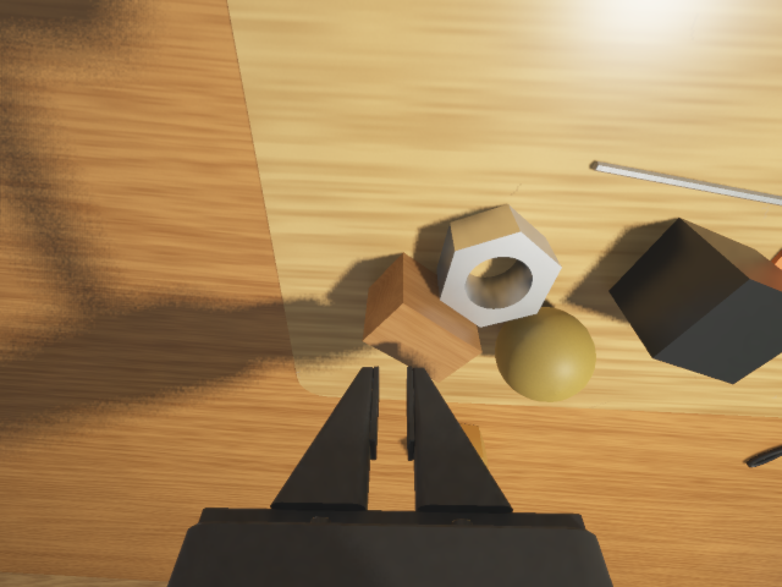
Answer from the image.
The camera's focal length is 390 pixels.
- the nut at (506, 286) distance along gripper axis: 4 centimetres
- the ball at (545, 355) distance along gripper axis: 1 centimetre
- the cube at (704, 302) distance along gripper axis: 1 centimetre
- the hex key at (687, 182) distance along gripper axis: 4 centimetres
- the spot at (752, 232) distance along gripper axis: 4 centimetres
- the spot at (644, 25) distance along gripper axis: 5 centimetres
